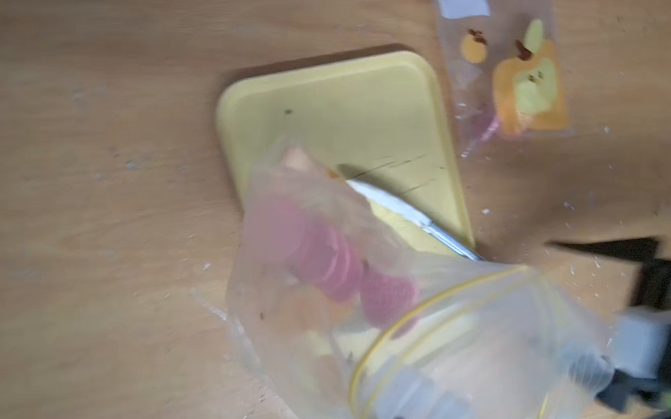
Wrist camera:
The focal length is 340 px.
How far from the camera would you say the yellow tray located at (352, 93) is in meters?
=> 0.359 m
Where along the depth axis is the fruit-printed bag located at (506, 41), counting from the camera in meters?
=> 0.394 m
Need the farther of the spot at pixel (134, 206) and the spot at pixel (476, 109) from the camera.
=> the spot at pixel (476, 109)
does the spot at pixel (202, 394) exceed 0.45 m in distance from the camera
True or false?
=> false
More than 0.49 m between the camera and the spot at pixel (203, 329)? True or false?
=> false
